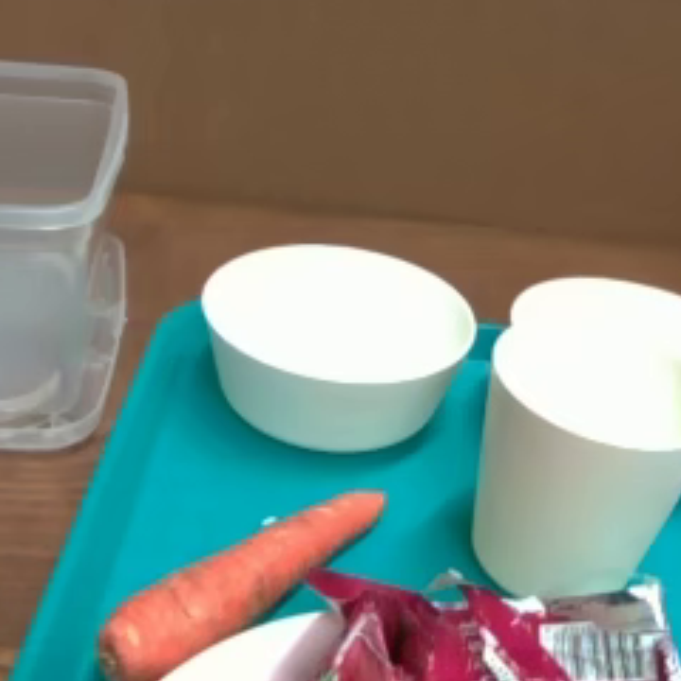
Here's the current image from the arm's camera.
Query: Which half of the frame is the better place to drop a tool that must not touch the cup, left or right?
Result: left
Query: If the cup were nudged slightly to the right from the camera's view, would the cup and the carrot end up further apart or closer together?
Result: further apart
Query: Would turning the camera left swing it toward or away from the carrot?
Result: toward
